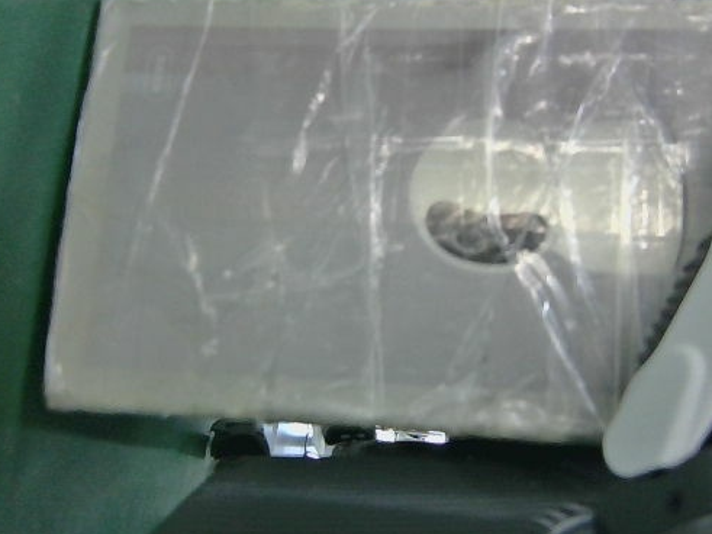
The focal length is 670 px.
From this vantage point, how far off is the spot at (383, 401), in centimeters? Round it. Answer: 13cm
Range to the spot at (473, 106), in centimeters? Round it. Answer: 14cm
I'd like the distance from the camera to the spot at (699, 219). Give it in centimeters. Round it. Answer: 13cm
